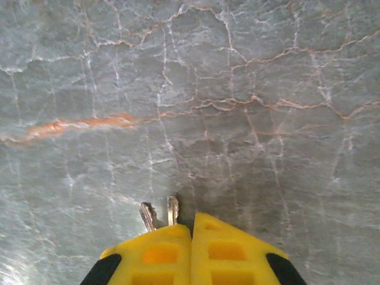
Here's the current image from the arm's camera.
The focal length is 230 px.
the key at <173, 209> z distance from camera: 97 millimetres
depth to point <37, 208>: 110 millimetres
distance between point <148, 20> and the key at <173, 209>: 77 millimetres
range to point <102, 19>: 94 millimetres
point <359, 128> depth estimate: 83 millimetres
